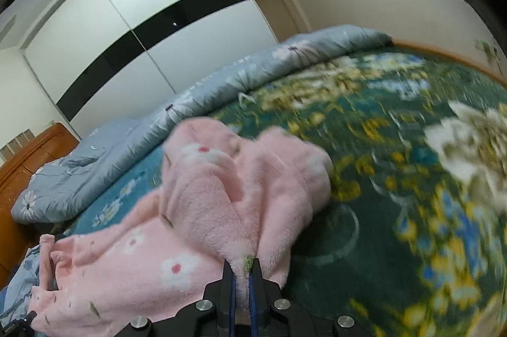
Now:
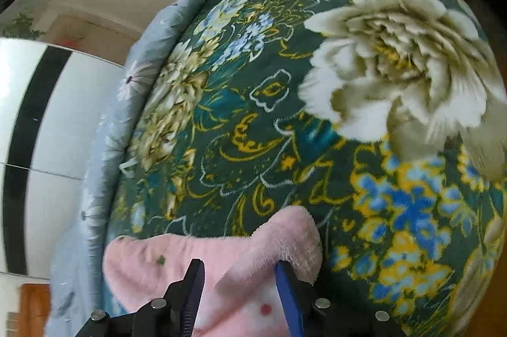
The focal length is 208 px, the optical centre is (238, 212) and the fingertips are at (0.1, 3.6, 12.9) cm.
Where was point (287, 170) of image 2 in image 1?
[395, 160]
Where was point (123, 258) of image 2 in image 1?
[207, 128]
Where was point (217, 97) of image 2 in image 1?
[362, 99]
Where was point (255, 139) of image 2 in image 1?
[380, 133]
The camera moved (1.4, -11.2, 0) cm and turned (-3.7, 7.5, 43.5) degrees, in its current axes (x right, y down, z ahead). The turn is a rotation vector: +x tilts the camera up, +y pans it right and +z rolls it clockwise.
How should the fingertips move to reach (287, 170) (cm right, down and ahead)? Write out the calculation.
In image 1: (395, 160)
Lens distortion: too large to triangulate
Depth ≈ 16.6 cm
Right of the camera = (x − centre x) × depth / focal length = (287 − 238) × 16.6 / 208 = 3.9 cm
Down from the camera = (y − centre y) × depth / focal length = (170 − 212) × 16.6 / 208 = -3.4 cm
Offset = (right, down, depth) − fingertips = (3.9, -3.4, 16.6) − (0.1, 3.6, 12.9) = (3.8, -7.0, 3.7) cm
Between the fingers? no
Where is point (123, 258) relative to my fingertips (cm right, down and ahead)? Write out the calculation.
In image 1: (207, 128)
Lens distortion: too large to triangulate
Depth ≈ 23.7 cm
Right of the camera ≈ -15.2 cm
Down from the camera ≈ 6.1 cm
Offset = (right, down, depth) − fingertips = (-15.2, 6.1, 23.7) − (0.1, 3.6, 12.9) = (-15.3, 2.5, 10.8) cm
Between the fingers? no
